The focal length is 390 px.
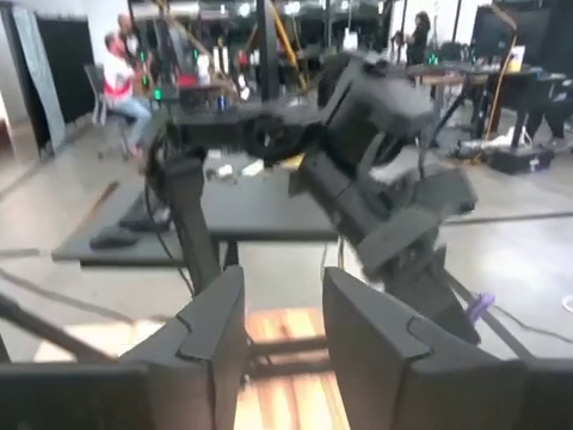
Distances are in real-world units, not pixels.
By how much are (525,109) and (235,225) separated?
433.5 centimetres

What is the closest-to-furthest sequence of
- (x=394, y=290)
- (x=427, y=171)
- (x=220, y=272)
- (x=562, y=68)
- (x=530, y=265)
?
(x=394, y=290), (x=427, y=171), (x=220, y=272), (x=530, y=265), (x=562, y=68)

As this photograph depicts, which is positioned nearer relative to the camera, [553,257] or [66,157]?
[553,257]

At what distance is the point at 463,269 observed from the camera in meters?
2.63

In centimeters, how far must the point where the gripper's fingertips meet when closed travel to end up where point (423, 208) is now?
25.3

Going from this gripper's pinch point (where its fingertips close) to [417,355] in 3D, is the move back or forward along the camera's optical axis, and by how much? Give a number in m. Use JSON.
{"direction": "back", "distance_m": 0.048}

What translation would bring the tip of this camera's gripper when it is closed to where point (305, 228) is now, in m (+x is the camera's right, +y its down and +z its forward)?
(0.042, 0.014, 0.819)

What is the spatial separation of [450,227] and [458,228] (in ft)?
0.19

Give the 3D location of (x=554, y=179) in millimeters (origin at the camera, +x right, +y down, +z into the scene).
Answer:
(2639, -348, 4076)

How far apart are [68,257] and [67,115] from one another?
204.38 inches

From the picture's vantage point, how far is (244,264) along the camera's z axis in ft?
8.36

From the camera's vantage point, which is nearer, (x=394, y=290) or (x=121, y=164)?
(x=394, y=290)

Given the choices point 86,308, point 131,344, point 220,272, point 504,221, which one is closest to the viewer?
point 220,272

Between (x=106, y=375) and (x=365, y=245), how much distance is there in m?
0.30

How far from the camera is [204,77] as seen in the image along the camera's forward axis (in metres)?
3.69

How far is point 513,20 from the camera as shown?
161.52 inches

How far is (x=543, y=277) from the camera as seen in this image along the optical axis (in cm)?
254.6

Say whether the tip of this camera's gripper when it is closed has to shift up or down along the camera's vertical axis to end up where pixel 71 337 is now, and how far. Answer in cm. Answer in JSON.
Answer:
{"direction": "down", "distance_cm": 18.2}

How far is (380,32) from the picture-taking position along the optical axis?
5.55 m

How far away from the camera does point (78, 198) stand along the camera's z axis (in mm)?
3584

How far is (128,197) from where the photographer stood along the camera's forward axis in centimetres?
123.4

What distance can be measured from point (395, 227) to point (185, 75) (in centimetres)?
362.2

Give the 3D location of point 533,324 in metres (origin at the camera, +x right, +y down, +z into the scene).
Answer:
(1.292, 0.577, 2.153)

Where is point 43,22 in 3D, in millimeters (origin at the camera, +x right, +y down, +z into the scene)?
(-3191, -2541, 4752)

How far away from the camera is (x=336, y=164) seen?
35.9 centimetres

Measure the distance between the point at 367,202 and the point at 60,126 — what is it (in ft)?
19.04

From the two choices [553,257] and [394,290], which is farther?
[553,257]
